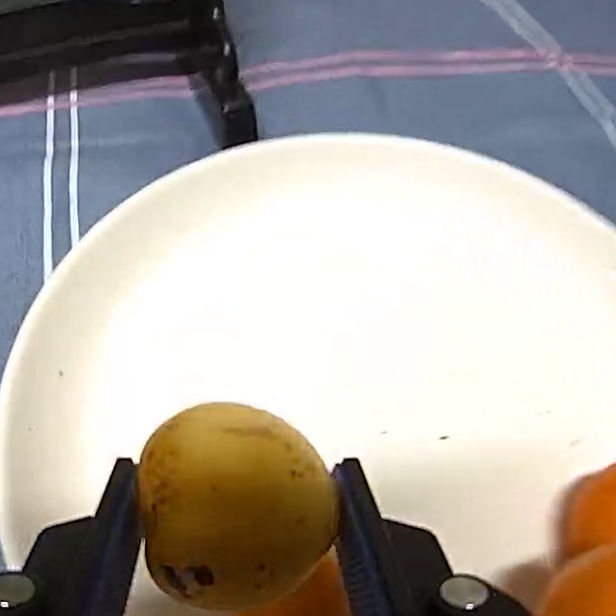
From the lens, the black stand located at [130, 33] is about 30cm away.
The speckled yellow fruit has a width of 3cm.
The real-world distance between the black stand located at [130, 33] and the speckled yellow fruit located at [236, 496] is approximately 27cm.
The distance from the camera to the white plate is 23cm.
